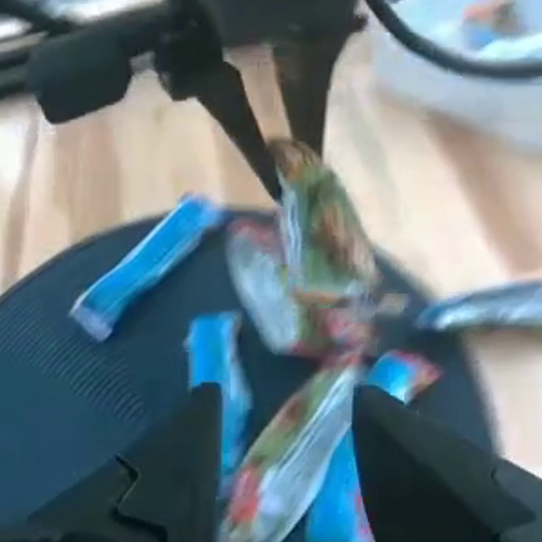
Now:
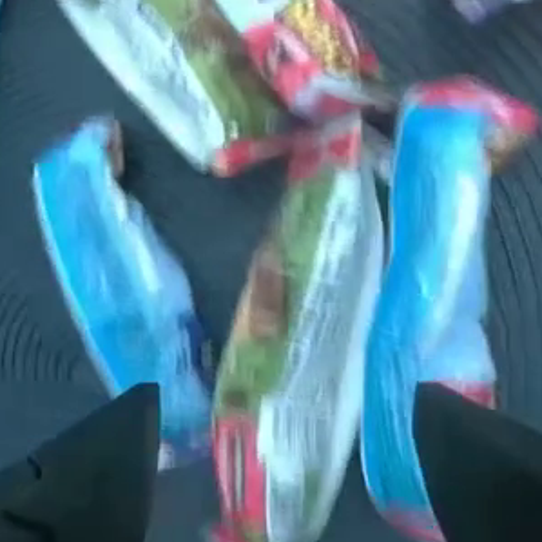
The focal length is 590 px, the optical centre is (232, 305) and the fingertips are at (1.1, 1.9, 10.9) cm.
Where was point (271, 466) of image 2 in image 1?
[263, 500]
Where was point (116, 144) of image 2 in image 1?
[238, 326]
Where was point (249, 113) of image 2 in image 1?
[309, 335]
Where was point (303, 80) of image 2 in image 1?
[339, 329]
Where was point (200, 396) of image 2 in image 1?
[237, 456]
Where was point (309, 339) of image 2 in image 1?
[304, 444]
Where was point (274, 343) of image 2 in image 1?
[287, 436]
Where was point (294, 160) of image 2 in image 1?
[324, 362]
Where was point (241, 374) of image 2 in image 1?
[264, 449]
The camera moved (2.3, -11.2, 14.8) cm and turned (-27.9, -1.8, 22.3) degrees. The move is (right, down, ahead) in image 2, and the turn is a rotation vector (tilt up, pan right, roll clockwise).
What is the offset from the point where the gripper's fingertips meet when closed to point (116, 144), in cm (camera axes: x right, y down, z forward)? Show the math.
Same point in image 1: (238, 326)
Lens distortion: small
Corrected for the turn = (238, 326) rotated by (27.9, 1.8, -22.3) degrees = (206, 19)
Shift in y = 19 - 144 = -125 px
Pixels from centre = 19 - 305 = -286 px
Depth = (focal length · move down - pixels from centre · move ahead) / shift = (590 · (-11.2) - (-286) · 14.8) / (-125) = (-6608 - (-4232.8)) / (-125) = -2375.2 / (-125) = 19.0 cm
Right of the camera = (x - centre x) · depth / focal length = (116 - 232) · 19.0 / 590 = -3.7 cm
Down from the camera = (y - centre y) · depth / focal length = (144 - 305) · 19.0 / 590 = -5.2 cm
Offset = (right, down, depth) - fingertips = (-3.7, -5.2, 19.0) - (1.1, 1.9, 10.9) = (-4.8, -7.1, 8.1) cm
Between the fingers? no
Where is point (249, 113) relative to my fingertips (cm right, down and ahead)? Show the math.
Same point in image 1: (309, 335)
Lens distortion: small
Corrected for the turn = (309, 335) rotated by (27.9, 1.8, -22.3) degrees = (283, -4)
Shift in y = -4 - 113 = -117 px
Pixels from centre = -4 - 305 = -309 px
Depth = (focal length · move down - pixels from centre · move ahead) / shift = (590 · (-11.2) - (-309) · 14.8) / (-117) = (-6608 - (-4573.2)) / (-117) = -2034.8 / (-117) = 17.4 cm
Right of the camera = (x - centre x) · depth / focal length = (249 - 232) · 17.4 / 590 = 0.5 cm
Down from the camera = (y - centre y) · depth / focal length = (113 - 305) · 17.4 / 590 = -5.7 cm
Offset = (right, down, depth) - fingertips = (0.5, -5.7, 17.4) - (1.1, 1.9, 10.9) = (-0.6, -7.6, 6.5) cm
Between the fingers? no
